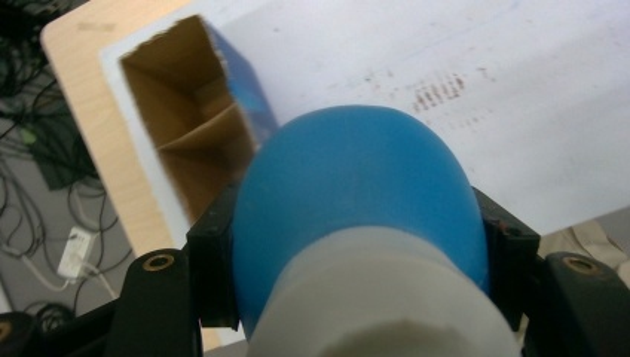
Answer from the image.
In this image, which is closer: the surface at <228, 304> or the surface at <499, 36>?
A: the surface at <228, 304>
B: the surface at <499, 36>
A
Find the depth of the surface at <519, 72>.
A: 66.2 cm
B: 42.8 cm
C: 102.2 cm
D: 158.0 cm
B
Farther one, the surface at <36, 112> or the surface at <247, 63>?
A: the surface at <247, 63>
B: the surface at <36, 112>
B
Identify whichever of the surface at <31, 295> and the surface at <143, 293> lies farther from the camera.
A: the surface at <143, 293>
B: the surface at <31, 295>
B
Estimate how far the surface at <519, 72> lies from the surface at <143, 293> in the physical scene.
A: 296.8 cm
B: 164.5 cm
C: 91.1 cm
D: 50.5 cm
D
